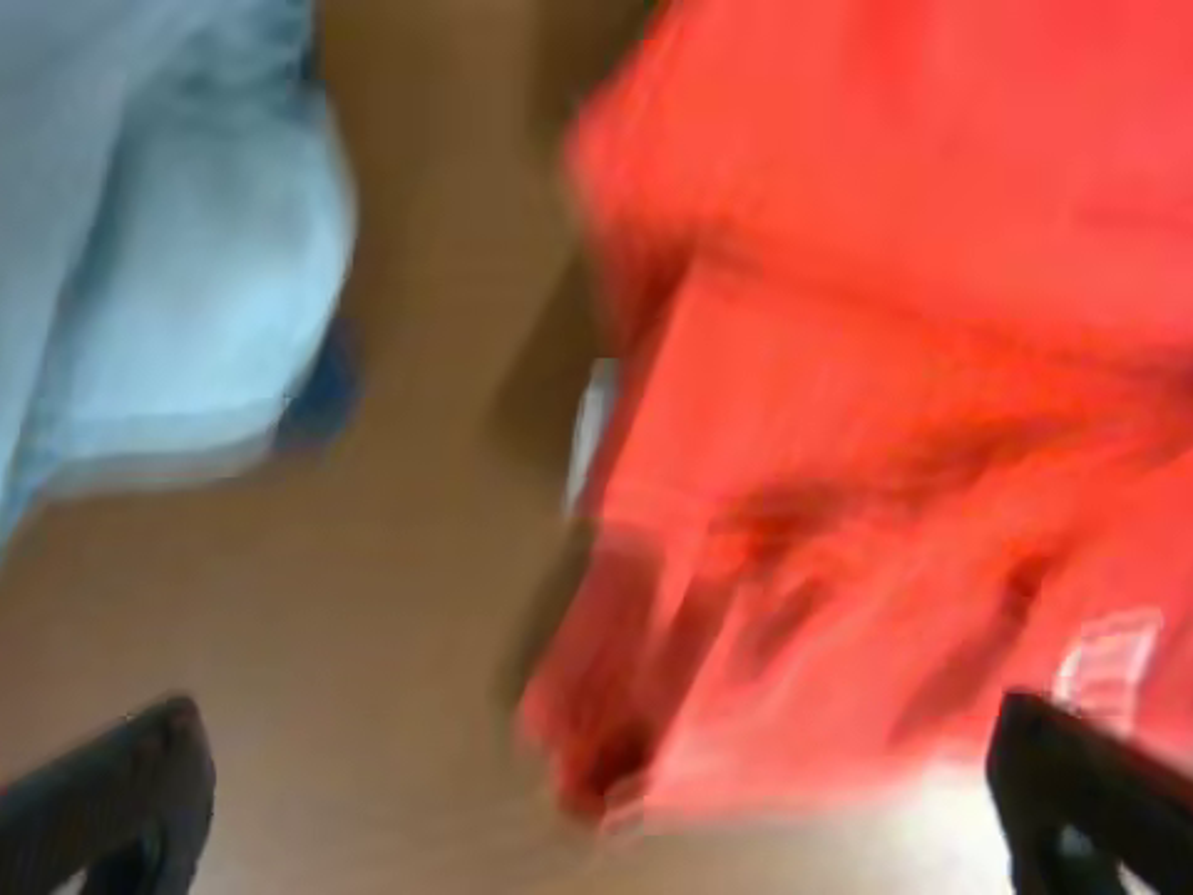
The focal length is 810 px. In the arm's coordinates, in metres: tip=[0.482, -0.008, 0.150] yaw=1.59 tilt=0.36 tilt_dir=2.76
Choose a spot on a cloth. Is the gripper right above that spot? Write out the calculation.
Cloth: at (992, 232)
Where the gripper would land: (529, 491)
Gap right in the picture: about 0.149 m
Gap up in the picture: about 0.082 m
Picture right, in the arm's axes = (cos(yaw), sin(yaw)) = (cos(1.59), sin(1.59)) = (-0.019, 1.000)
Picture up, in the arm's axes = (-sin(yaw), cos(yaw)) = (-1.000, -0.019)
Move = gap right * picture right + gap up * picture up = 0.149 * (-0.019, 1.000) + 0.082 * (-1.000, -0.019) = (-0.085, 0.147) m
New position = tip + move = (0.482, -0.008) + (-0.085, 0.147) = (0.397, 0.139) m
Distance to move = sqrt((-0.085)^2 + 0.147^2) = 0.170 m
Lined up (within 0.02 m)? 0.170 >= 0.02, so no
